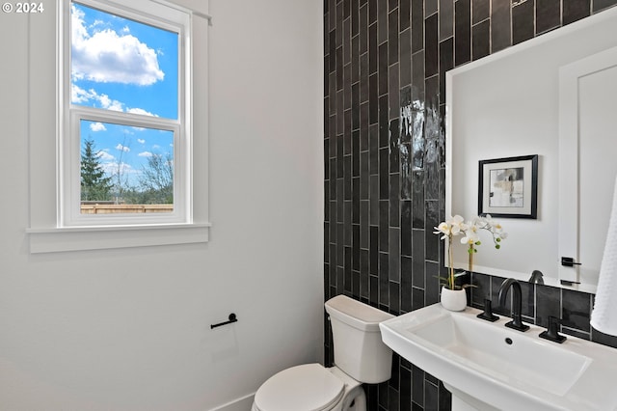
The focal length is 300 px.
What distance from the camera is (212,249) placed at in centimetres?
169

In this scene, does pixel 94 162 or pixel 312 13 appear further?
pixel 312 13

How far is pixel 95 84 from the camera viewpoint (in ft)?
4.94

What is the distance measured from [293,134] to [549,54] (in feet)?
4.34

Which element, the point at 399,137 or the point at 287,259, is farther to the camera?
the point at 287,259

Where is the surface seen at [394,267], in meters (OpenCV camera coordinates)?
(0.46, 0.33, 1.62)

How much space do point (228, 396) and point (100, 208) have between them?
4.08ft

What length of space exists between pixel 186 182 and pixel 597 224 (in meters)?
1.77

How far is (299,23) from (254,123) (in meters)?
0.78

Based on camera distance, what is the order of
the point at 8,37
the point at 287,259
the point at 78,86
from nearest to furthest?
the point at 8,37 → the point at 78,86 → the point at 287,259

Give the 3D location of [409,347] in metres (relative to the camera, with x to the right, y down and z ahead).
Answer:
(0.34, 0.48, 1.03)

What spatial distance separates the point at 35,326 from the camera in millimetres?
1263

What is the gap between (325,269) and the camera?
214 centimetres

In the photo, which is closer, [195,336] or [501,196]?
[501,196]

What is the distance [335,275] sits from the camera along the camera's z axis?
6.70 feet

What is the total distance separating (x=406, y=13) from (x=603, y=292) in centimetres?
145

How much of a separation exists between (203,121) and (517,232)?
1569mm

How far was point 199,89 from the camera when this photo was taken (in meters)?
1.63

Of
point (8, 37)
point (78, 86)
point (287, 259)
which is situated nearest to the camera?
point (8, 37)

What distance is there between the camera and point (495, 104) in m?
1.26

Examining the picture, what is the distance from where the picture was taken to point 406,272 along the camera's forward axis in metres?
1.55

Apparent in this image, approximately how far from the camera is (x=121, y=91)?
157 cm

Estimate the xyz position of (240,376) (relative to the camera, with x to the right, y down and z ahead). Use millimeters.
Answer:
(-399, 1004, 1775)
